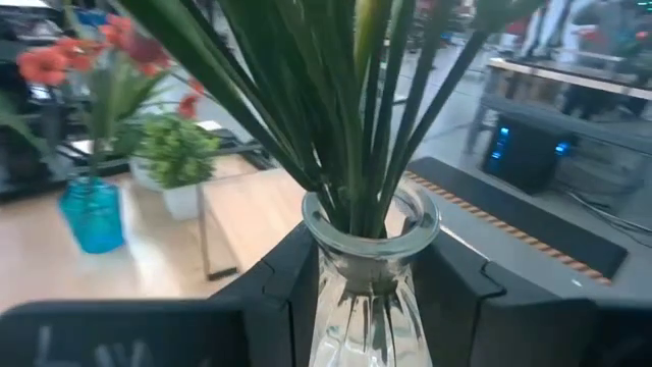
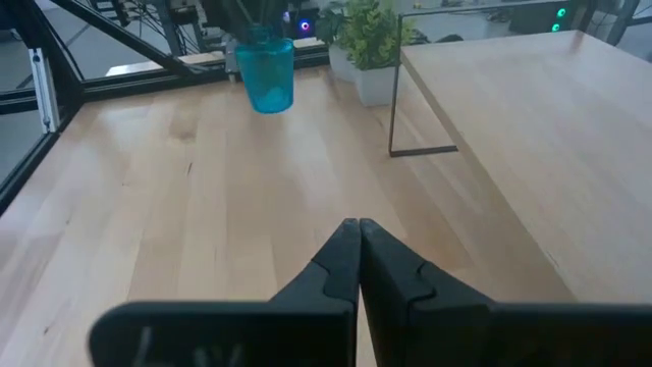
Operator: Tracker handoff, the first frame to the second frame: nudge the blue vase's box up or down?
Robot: Up
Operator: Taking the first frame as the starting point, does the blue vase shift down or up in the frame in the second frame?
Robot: Up
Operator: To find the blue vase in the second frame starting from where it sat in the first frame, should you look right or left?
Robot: Right
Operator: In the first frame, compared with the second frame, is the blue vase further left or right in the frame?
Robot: Left
